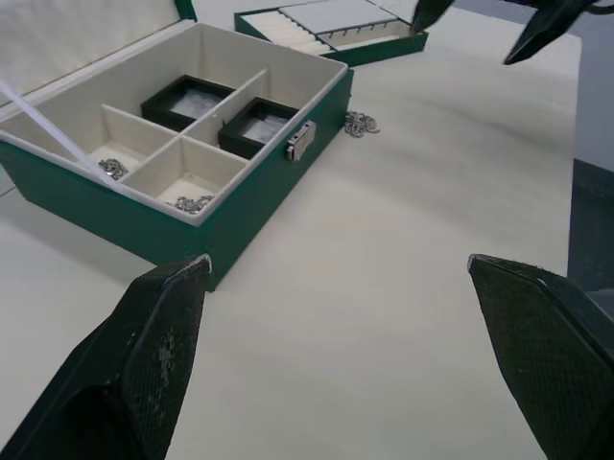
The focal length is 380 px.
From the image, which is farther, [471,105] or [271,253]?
[471,105]

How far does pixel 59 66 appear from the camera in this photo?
28.2cm

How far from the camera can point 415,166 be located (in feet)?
1.11

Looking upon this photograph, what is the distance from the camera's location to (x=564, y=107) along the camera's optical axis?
1.407 ft

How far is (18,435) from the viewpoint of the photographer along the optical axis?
1.99 inches

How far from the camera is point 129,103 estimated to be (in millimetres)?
322

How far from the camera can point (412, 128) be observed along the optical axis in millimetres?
377

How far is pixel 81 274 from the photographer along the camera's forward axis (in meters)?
0.24

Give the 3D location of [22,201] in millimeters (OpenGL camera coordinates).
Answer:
(-210, 21, -271)

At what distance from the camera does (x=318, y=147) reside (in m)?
0.32

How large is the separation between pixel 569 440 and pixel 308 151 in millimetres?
264

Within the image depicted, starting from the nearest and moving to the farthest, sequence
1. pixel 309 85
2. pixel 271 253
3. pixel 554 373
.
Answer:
pixel 554 373, pixel 271 253, pixel 309 85

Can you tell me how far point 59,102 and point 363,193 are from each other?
0.24 metres

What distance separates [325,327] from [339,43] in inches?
15.46

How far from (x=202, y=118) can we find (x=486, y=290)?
26.5 centimetres

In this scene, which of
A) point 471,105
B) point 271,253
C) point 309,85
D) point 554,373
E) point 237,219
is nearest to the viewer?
point 554,373

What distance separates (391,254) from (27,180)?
25.2 centimetres

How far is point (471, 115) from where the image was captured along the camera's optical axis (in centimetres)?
40.2

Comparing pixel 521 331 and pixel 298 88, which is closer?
pixel 521 331

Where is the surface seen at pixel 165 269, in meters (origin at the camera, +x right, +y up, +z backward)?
(-0.031, -0.009, -0.081)

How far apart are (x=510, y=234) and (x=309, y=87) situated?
217 mm

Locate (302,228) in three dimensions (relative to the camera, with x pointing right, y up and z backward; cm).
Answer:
(-0.4, 0.1, -28.3)

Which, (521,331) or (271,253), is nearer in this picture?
(521,331)
